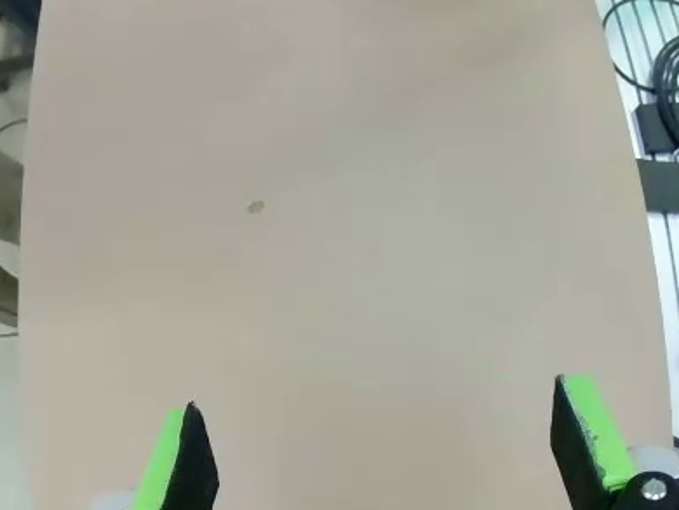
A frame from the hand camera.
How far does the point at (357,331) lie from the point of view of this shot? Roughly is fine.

53 centimetres

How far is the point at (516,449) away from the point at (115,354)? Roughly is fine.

36 centimetres

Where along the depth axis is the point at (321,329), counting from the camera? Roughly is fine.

53 centimetres

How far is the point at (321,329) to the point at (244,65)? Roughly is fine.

26 centimetres

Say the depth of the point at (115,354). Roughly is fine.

54 centimetres

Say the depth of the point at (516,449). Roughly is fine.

50 centimetres

